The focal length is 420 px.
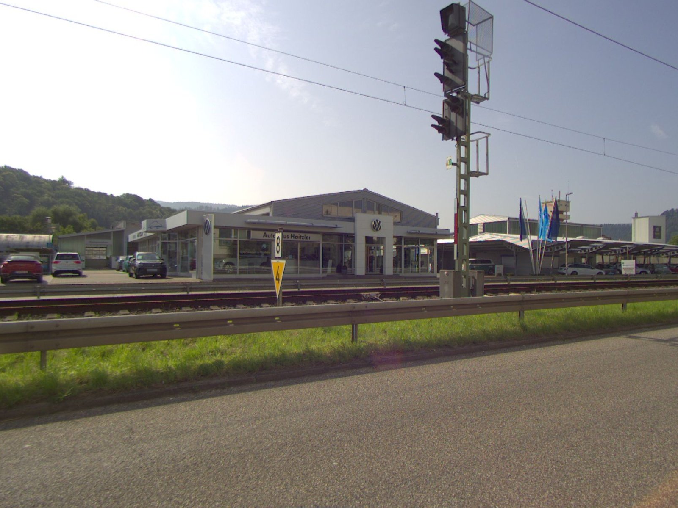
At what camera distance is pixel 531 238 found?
47088 mm

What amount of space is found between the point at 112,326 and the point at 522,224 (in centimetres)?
4493

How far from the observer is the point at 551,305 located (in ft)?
33.5

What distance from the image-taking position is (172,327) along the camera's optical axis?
4988mm

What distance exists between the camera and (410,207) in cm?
3626

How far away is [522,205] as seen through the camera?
4518 centimetres

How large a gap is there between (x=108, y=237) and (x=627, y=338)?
58.5 metres

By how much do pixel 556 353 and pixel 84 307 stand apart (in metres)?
8.76

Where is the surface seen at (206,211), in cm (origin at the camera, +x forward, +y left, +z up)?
(2536, 815, 251)

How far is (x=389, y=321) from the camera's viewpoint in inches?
311

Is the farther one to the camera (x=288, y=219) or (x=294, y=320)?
(x=288, y=219)

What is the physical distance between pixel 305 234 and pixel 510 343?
23737 mm

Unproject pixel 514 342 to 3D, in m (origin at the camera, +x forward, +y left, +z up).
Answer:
(7.24, -3.01, -1.47)

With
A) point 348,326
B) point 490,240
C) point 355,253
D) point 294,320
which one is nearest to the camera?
point 294,320

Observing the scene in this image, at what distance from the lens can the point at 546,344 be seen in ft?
23.4

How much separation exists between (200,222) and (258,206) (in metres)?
5.68

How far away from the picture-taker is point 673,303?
11522mm

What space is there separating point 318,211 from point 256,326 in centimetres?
2576

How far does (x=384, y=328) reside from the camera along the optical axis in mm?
7253

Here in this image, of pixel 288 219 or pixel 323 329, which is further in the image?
pixel 288 219

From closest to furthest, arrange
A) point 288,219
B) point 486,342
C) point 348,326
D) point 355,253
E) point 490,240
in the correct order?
point 348,326
point 486,342
point 288,219
point 355,253
point 490,240

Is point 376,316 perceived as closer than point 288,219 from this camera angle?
Yes

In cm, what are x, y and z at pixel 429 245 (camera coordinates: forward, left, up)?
(3745, -806, 73)
